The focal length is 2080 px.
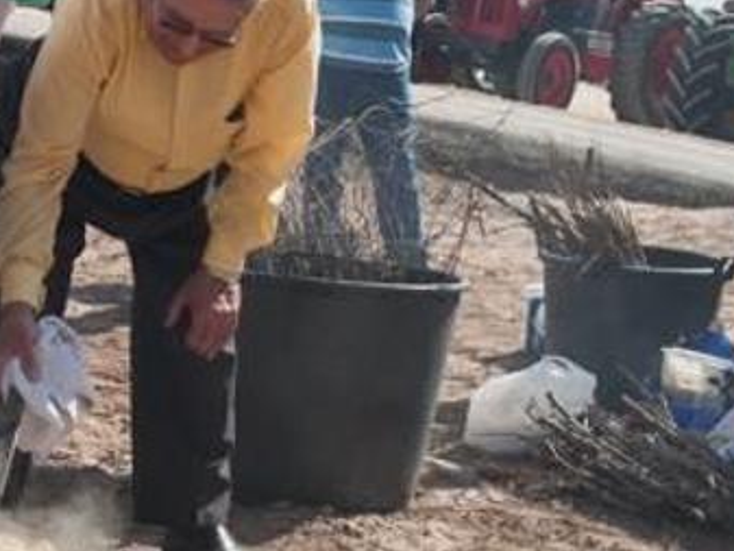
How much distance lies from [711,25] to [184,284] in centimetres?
1609

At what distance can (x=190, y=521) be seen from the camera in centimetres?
499

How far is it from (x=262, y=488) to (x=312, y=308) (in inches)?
21.6

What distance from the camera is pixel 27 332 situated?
4109 mm

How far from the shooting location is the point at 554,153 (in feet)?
24.7

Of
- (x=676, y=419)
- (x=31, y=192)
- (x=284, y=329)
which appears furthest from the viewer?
(x=676, y=419)

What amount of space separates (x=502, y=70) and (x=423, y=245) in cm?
1727

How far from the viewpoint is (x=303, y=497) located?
569 cm

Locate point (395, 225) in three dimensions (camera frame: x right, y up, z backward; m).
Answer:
(0.10, 0.17, -7.11)

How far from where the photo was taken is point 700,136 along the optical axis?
2025 cm

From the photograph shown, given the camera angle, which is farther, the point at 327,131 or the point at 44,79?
the point at 327,131

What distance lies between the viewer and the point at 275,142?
4.64 metres

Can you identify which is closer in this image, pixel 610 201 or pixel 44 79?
pixel 44 79

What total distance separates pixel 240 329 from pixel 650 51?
16.1 m

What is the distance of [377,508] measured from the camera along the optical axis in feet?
18.8

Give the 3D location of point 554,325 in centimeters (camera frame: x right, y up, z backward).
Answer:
(65, -18, -732)

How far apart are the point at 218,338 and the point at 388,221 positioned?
7.75ft

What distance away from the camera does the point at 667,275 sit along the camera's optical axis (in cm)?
716

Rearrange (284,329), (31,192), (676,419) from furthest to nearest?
(676,419) → (284,329) → (31,192)

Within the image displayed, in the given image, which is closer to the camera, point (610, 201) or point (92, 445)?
point (92, 445)

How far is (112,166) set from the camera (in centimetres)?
468

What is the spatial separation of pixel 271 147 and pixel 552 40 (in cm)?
1809

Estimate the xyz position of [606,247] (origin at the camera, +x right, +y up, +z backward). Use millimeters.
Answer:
(826, 98, -7220)
